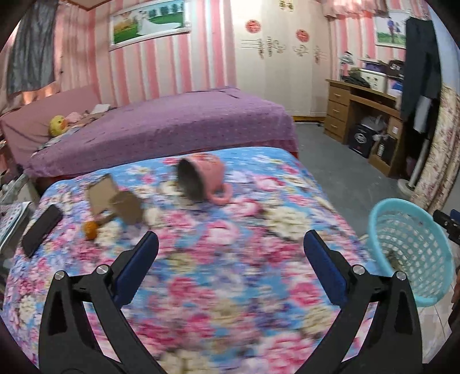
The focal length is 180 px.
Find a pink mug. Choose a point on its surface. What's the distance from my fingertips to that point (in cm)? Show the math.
Where the fingertips would meet: pixel (229, 229), depth: about 13.1 cm
Pink mug: pixel (200, 172), depth: about 26.9 cm
Forward = object depth - fingertip depth = 26.9 - 13.1 = 13.8 cm
Right of the fingertips: about -4.5 cm
Down from the fingertips: about -5.2 cm
Distance = sqrt(forward^2 + right^2 + down^2) = sqrt(13.8^2 + (-4.5)^2 + (-5.2)^2) = 15.4 cm
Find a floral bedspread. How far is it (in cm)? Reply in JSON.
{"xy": [230, 295], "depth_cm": 17.1}
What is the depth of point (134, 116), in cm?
114.0
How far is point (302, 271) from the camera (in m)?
0.18
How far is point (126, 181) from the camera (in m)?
0.35
